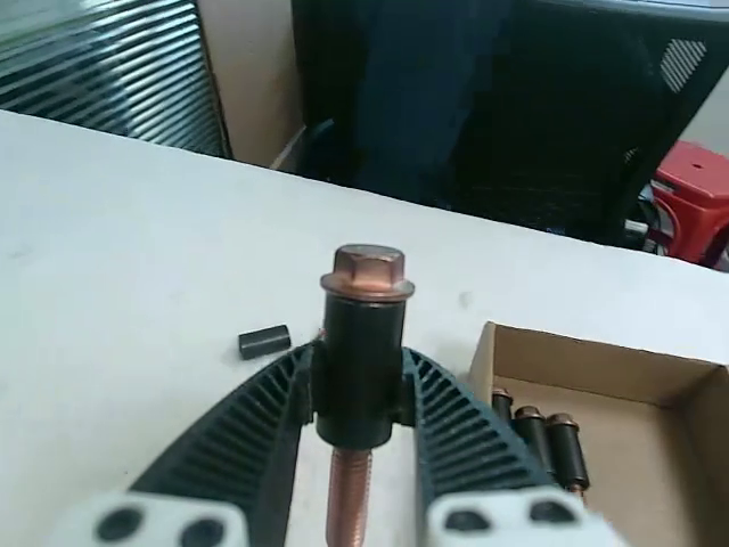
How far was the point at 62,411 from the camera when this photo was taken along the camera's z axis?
0.320 m

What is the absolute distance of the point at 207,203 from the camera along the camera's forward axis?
0.525 meters

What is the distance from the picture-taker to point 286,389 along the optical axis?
0.373ft

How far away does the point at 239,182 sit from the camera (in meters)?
0.564

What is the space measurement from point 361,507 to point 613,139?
2.456ft

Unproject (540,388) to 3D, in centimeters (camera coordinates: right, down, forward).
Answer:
(12.0, 8.3, 37.3)

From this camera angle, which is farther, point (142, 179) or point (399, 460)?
point (142, 179)

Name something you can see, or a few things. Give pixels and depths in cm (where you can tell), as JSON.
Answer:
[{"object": "red stool", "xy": [689, 206]}, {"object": "held sleeve", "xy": [359, 331], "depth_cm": 12.0}, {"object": "dark chair", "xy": [594, 125], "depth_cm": 73.5}, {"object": "held bolt", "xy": [365, 270], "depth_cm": 11.8}]

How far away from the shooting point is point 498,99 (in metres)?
0.712

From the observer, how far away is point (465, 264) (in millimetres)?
473

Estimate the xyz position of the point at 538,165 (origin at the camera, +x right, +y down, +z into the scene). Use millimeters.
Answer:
(251, -166, 792)

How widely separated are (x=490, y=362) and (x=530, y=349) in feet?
0.165

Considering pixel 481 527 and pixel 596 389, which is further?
pixel 596 389

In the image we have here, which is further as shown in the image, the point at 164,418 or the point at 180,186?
the point at 180,186

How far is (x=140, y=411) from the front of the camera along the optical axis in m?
0.325

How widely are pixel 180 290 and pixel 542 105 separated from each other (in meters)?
0.552

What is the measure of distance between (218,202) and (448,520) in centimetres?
49.6

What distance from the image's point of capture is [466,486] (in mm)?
84
